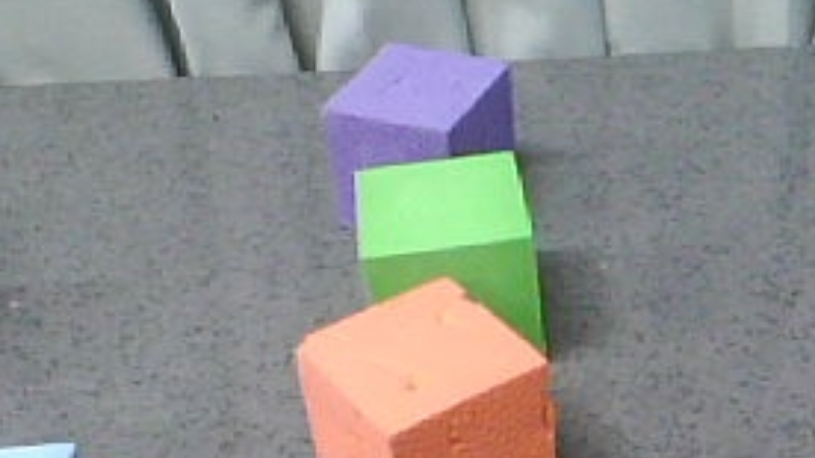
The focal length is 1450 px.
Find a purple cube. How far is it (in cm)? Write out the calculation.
Pixel: (417, 104)
Opposite edges: (331, 154), (510, 68)
Size in pixels = sqrt((510 - 331)^2 + (154 - 68)^2) = 199 px
Physical size ≈ 8.2 cm
Depth = focal length * physical size / size in pixels = 1450 * 8.2 / 199 = 59.7 cm
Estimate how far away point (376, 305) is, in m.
0.485
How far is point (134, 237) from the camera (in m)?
0.641
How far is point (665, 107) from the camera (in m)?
0.698
